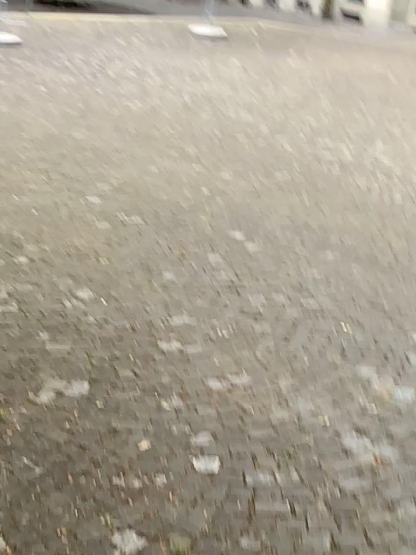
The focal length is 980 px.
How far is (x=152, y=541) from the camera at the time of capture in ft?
9.38

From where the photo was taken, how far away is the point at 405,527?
118 inches

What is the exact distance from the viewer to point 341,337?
4.56m

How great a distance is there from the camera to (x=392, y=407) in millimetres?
3840

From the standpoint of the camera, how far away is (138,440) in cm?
346

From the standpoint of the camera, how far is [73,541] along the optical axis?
284 centimetres

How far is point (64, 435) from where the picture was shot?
3.47 metres

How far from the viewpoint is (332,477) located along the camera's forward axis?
327 centimetres
